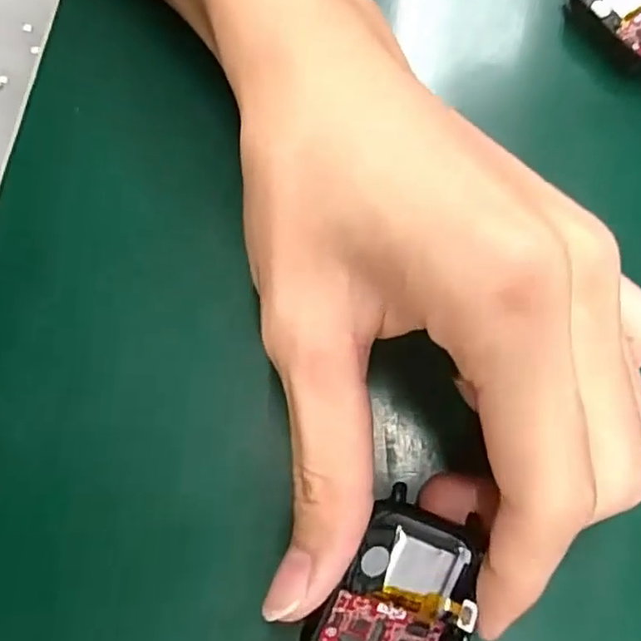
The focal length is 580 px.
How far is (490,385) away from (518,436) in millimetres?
11

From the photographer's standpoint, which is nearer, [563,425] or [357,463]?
[563,425]

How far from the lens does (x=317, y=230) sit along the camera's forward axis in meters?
0.125

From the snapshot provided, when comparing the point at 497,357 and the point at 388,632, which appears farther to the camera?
the point at 388,632

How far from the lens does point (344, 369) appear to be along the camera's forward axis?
13.1 centimetres

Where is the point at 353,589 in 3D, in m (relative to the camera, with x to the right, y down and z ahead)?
(0.008, 0.062, 0.136)

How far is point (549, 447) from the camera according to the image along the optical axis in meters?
0.108

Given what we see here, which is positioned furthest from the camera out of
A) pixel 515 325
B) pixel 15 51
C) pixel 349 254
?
pixel 15 51

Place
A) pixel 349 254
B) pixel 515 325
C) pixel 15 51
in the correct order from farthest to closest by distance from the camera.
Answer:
1. pixel 15 51
2. pixel 349 254
3. pixel 515 325

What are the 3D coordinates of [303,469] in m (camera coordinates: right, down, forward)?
(-0.003, 0.033, 0.131)

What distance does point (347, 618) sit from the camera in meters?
0.137

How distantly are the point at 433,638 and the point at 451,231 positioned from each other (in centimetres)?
10.1

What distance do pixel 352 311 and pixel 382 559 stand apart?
5.8cm

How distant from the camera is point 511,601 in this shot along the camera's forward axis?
0.130 meters

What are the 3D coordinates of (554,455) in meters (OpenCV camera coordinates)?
(0.045, 0.026, 0.109)

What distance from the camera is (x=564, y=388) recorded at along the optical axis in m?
0.106

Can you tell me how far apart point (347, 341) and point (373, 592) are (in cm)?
6.0

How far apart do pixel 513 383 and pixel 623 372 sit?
33 millimetres

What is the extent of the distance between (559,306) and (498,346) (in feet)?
0.044

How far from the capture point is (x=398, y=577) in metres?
0.139

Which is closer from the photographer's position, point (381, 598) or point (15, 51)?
point (381, 598)

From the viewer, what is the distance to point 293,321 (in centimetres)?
13.1

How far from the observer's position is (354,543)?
12.8 centimetres
